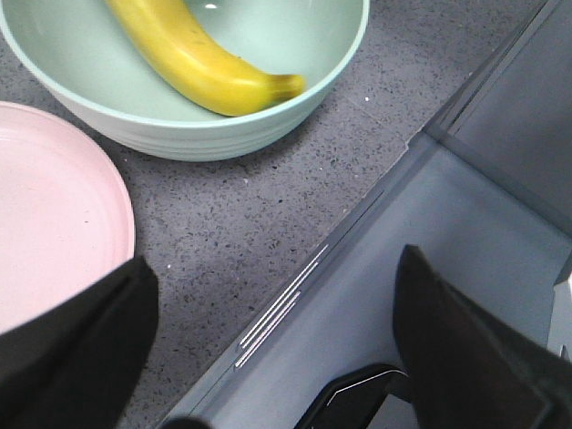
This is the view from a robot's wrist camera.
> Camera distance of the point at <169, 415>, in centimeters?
24.3 centimeters.
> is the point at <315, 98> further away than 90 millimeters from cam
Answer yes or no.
Yes.
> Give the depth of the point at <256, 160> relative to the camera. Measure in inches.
12.0 inches.
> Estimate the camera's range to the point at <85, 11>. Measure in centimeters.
28.9 centimeters.
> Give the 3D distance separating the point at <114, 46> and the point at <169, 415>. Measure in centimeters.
23.8 centimeters.
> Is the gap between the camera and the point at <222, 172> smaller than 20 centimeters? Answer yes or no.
No.
